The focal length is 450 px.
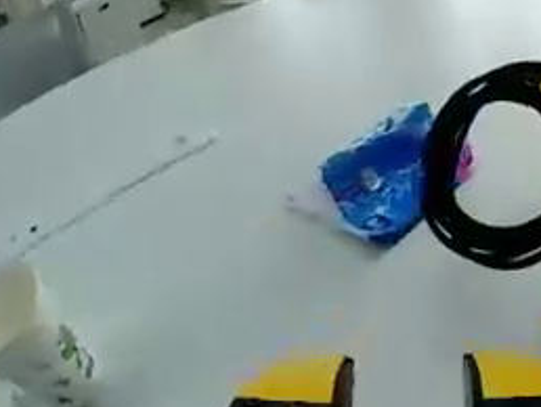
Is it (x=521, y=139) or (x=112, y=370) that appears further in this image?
(x=521, y=139)

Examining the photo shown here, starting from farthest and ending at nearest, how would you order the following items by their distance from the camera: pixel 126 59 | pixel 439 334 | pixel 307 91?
pixel 126 59, pixel 307 91, pixel 439 334

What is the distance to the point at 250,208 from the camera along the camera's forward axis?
1.192 ft

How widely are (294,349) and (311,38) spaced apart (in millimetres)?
558

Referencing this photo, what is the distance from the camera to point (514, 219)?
268mm

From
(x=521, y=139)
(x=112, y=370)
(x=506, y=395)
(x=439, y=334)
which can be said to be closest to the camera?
(x=506, y=395)

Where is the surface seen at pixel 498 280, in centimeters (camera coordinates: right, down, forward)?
(13.3, 4.9, 23.6)

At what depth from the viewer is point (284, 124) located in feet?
1.516

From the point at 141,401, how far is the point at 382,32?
0.603m

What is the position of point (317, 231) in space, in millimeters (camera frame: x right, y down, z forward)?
(34, 20, 319)

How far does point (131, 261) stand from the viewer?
352 millimetres

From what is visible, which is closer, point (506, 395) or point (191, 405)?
point (506, 395)

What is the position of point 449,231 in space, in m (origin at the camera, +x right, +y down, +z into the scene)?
(0.072, 0.012, 0.168)

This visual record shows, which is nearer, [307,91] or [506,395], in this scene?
[506,395]

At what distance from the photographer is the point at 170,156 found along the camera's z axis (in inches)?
18.67

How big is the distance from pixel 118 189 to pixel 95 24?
2.848 metres

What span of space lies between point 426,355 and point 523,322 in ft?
0.189

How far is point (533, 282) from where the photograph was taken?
0.739 ft

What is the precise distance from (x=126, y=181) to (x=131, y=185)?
1.1cm

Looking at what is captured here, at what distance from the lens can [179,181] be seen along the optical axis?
1.403ft

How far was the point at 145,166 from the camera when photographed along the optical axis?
47.3 centimetres

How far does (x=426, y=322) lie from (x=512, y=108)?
10.27 inches

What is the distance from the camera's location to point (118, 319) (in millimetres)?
303
